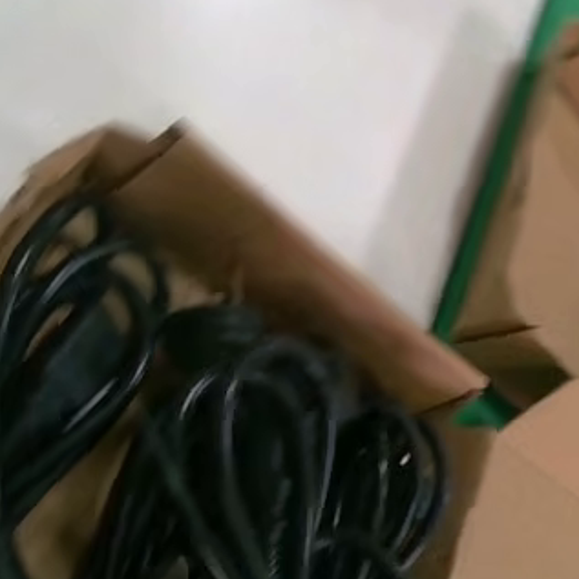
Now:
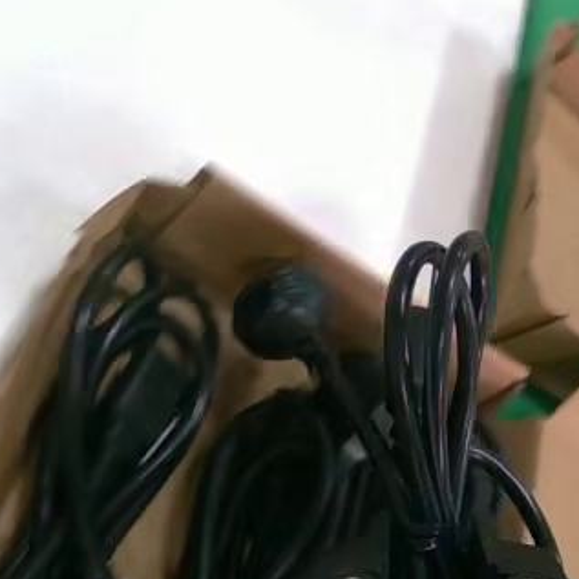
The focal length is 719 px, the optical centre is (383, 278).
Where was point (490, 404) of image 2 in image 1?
[442, 409]
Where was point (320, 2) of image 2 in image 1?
out of view
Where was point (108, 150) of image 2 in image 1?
[78, 84]
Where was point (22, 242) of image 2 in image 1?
out of view
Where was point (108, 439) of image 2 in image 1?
[32, 399]
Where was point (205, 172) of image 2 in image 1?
[174, 130]
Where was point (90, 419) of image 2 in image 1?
[15, 374]
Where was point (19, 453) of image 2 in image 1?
out of view
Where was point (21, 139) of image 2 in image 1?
out of view
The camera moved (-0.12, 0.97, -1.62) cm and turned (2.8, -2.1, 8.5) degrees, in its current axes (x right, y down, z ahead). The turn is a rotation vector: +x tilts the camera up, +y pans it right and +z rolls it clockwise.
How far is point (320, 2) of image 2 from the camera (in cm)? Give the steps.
Match in image 1: out of view, so can't triangulate
Depth by eye ≈ 41.7 cm
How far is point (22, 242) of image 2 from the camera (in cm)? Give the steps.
Match in image 1: out of view, so can't triangulate
Depth by eye ≈ 26.5 cm
